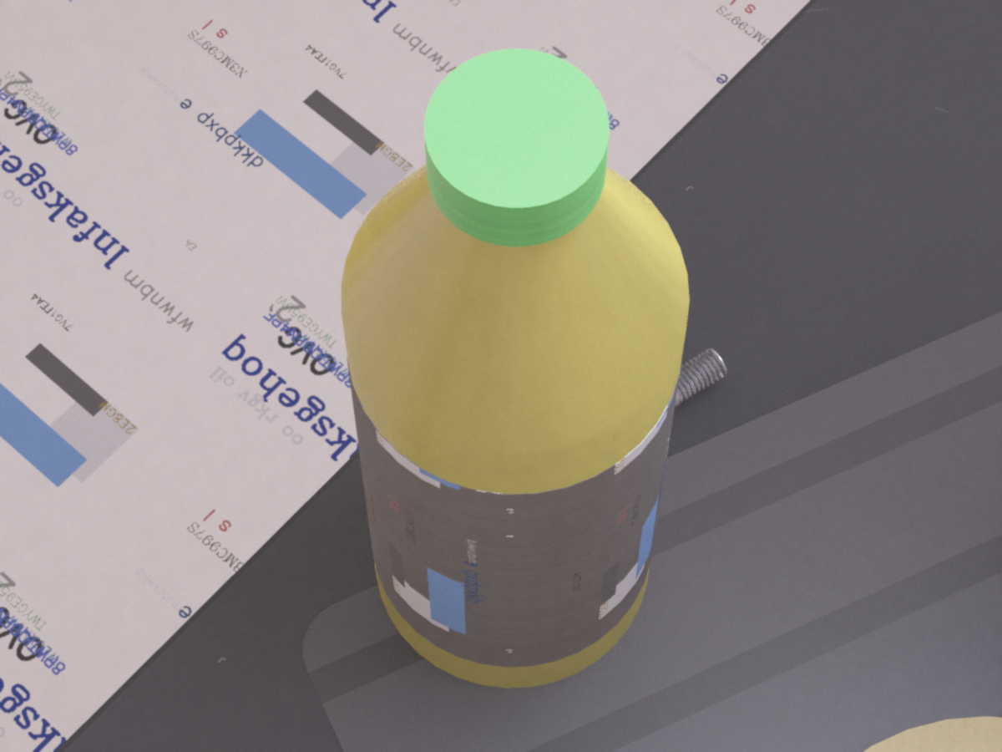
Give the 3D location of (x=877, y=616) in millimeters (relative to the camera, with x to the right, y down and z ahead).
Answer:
(87, 55, 558)

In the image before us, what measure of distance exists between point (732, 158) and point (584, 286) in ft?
0.681

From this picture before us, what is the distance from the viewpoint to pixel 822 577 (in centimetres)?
56.2

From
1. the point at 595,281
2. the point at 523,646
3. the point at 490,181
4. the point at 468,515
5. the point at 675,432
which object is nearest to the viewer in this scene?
the point at 490,181

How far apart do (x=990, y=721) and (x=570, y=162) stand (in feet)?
0.646

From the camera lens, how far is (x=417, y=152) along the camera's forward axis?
5.258ft

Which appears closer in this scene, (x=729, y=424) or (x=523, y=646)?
(x=523, y=646)

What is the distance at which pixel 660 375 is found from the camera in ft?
1.428

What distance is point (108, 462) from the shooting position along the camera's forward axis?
150.7 centimetres

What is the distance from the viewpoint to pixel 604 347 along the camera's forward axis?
422 millimetres

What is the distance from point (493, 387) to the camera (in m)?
0.421

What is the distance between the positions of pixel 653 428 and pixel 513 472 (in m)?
0.031

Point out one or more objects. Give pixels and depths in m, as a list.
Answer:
- bottle (513,377): 0.420 m

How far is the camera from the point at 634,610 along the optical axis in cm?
55.1

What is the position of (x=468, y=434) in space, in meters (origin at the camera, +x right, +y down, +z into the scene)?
(-0.006, 0.010, 0.429)

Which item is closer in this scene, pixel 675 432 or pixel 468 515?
pixel 468 515

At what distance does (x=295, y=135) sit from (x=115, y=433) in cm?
24.1

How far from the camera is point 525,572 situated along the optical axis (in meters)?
0.484
